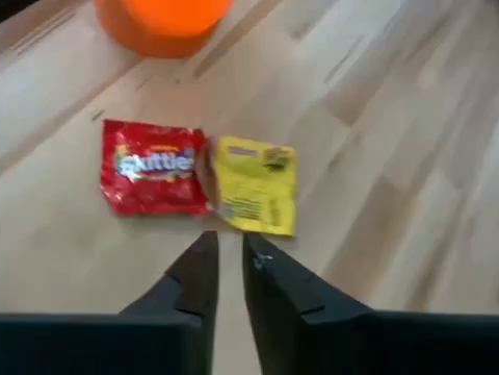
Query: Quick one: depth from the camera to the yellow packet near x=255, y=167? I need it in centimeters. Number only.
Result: 26
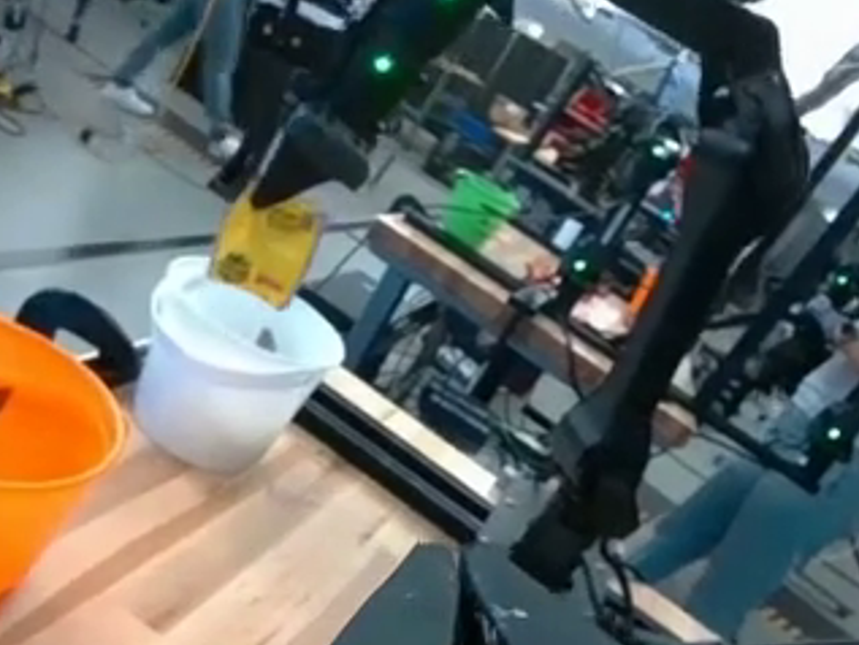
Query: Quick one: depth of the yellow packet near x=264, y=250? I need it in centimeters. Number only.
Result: 63
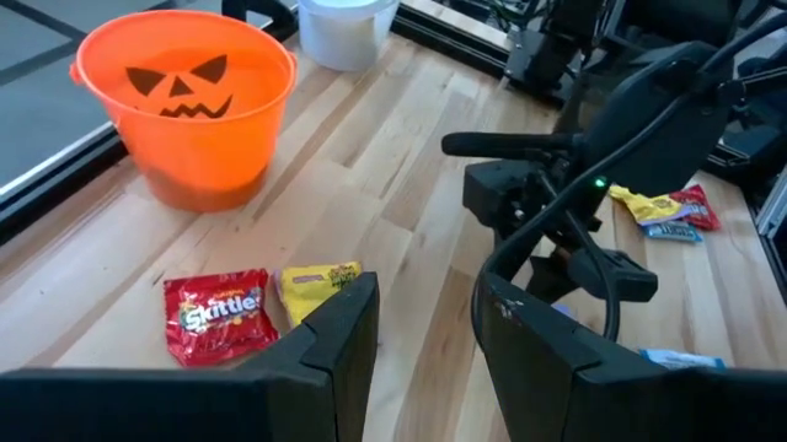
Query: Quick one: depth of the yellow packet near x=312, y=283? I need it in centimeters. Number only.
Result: 33
